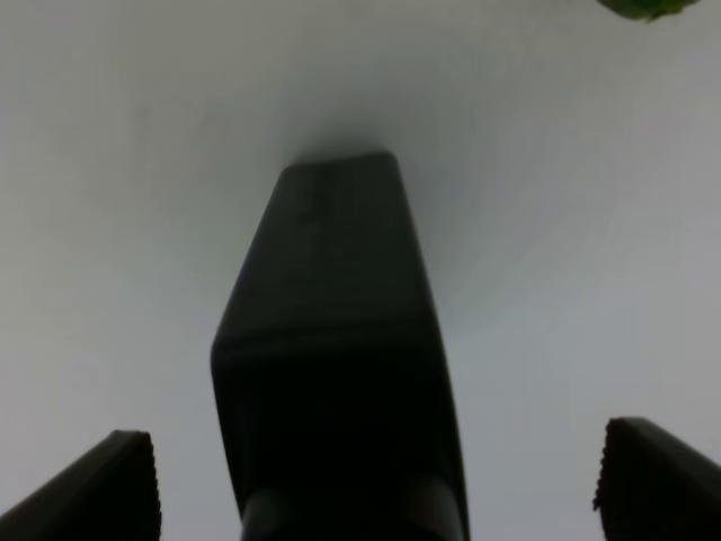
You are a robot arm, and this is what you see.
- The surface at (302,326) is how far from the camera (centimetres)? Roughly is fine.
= 9
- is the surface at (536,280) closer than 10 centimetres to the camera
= nope
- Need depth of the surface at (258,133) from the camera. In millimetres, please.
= 184
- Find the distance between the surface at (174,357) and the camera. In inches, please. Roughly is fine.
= 8
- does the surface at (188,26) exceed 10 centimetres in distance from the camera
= yep
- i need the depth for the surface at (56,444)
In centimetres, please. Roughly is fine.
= 22
